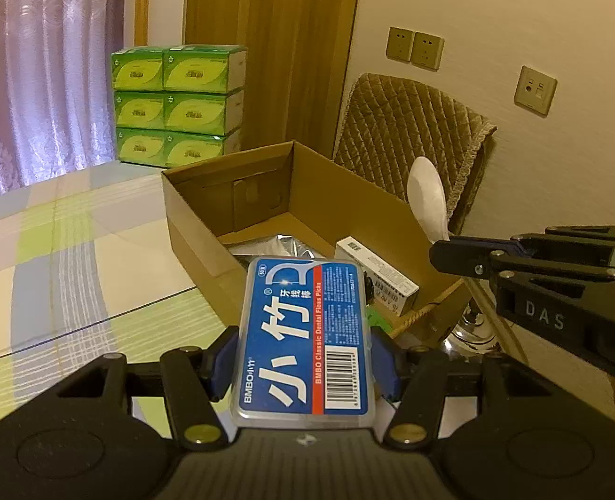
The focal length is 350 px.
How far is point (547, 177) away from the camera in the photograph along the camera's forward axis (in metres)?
0.61

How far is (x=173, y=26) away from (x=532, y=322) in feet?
2.91

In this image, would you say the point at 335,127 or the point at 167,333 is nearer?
the point at 167,333

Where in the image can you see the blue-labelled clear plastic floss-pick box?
(302, 338)

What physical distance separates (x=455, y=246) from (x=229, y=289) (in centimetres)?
21.2

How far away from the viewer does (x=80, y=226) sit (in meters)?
0.50

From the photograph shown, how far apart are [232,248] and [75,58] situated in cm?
135.2

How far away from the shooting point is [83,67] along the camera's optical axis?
110.0cm

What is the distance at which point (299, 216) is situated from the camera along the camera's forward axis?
578mm

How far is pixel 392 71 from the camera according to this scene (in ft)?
2.76

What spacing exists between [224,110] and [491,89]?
1.885 feet

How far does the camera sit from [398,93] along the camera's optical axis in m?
0.80

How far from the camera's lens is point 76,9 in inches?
36.34

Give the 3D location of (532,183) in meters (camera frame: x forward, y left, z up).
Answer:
(0.646, -0.495, 0.146)

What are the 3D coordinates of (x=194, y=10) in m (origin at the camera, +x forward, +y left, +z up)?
(0.602, 0.243, 0.517)

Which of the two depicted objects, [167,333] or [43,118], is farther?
[43,118]

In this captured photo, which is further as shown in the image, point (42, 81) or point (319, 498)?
point (42, 81)

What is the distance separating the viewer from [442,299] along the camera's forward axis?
0.917 feet
